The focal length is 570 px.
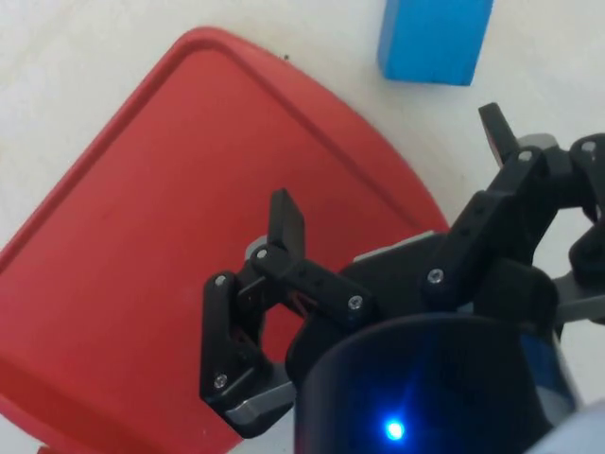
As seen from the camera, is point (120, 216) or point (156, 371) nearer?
point (120, 216)

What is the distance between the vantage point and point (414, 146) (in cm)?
39.1

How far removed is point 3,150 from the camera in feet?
1.285

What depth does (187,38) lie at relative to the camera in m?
0.338

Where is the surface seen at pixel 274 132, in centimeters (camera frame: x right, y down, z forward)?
(-2.0, -7.0, 38.4)

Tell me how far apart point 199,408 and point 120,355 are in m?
0.088

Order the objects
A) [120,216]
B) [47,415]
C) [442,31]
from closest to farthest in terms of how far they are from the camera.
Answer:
1. [442,31]
2. [120,216]
3. [47,415]

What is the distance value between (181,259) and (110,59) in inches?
5.95

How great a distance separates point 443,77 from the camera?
315 mm

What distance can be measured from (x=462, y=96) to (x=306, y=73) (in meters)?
0.102

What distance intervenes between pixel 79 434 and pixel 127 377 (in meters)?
0.065

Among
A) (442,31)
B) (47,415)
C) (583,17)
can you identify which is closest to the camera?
(442,31)

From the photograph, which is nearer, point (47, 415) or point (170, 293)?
point (170, 293)

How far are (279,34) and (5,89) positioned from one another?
0.586 feet

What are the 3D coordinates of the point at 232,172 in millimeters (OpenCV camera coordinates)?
(-50, -45, 398)

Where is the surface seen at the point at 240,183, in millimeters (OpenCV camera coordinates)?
(-45, -38, 403)

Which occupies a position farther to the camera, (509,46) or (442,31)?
(509,46)

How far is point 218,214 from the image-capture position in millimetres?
416

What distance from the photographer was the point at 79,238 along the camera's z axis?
0.426 metres

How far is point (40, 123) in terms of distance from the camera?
381mm

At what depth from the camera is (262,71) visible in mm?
339

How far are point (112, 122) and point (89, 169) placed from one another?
0.047 meters

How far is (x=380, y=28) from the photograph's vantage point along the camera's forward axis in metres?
0.350
